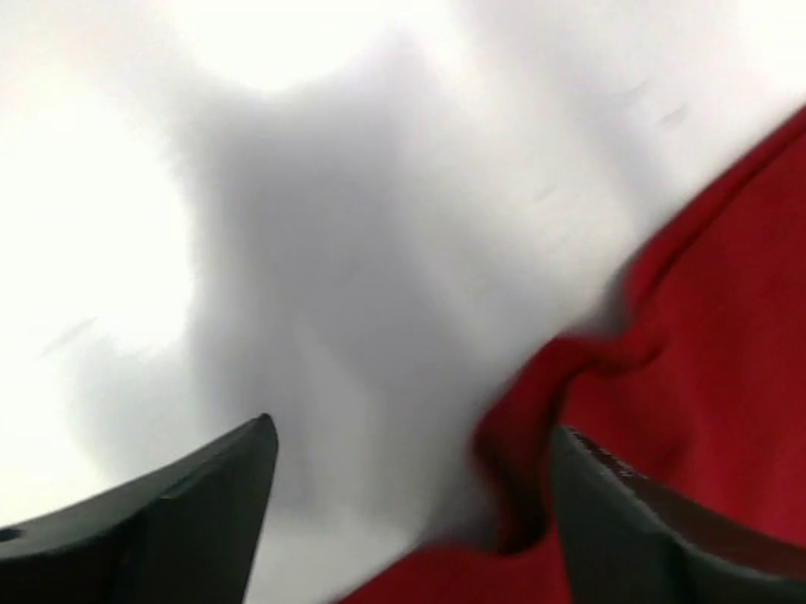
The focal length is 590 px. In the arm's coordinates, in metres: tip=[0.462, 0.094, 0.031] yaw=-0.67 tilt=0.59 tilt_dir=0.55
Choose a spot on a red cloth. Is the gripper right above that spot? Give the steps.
Red cloth: at (757, 387)
Spot straight below the gripper: (401, 410)
Error right in the image: about 0.112 m
Error up in the image: about -0.001 m
Image right, in the arm's axes = (cos(yaw), sin(yaw)) = (cos(-0.67), sin(-0.67)) = (0.784, -0.621)
Image up, in the arm's axes = (-sin(yaw), cos(yaw)) = (0.621, 0.784)
Move = error right * image right + error up * image up = 0.112 * (0.784, -0.621) + (-0.001) * (0.621, 0.784) = (0.087, -0.070) m
New position = tip + move = (0.462, 0.094) + (0.087, -0.070) = (0.549, 0.024) m
Distance to move = sqrt(0.087^2 + (-0.070)^2) = 0.112 m
Lined up (within 0.02 m)? 0.112 >= 0.02, so no
